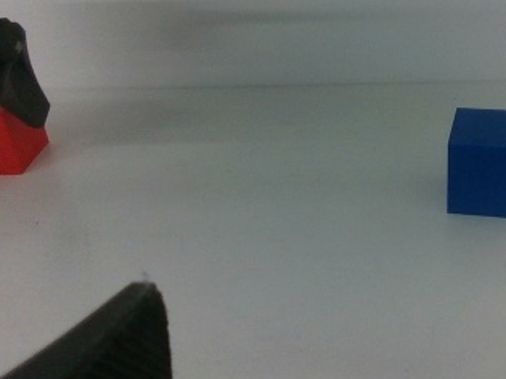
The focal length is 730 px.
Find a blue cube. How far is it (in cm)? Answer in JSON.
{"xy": [490, 145], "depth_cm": 42.6}
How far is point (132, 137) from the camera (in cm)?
57.4
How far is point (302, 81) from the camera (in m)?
0.658
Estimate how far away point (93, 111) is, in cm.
62.2
